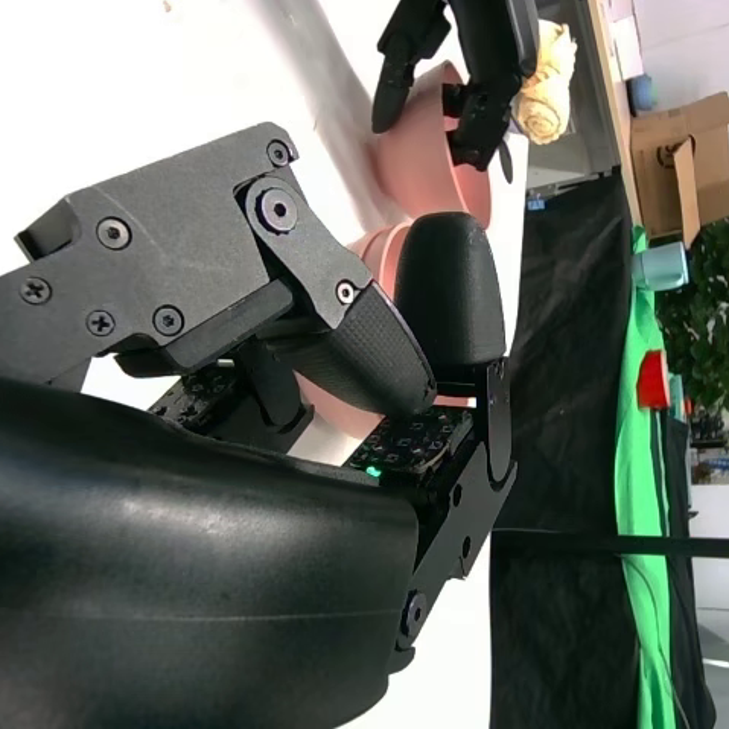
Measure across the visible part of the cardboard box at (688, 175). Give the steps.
True size ~ 36.0 cm
Edge pixels: (679, 108), (696, 232)
Size in pixels = sqrt((696 - 679)**2 + (232 - 108)**2) = 125 px
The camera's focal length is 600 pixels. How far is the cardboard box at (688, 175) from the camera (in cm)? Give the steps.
Distance from the camera = focal length * true size / size in pixels = 600 * 36.0 / 125 = 172.8 cm
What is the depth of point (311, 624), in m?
0.07
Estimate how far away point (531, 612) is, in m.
0.84
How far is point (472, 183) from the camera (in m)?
0.44
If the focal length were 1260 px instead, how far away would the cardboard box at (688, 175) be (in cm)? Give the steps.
Distance from the camera = focal length * true size / size in pixels = 1260 * 36.0 / 125 = 362.9 cm
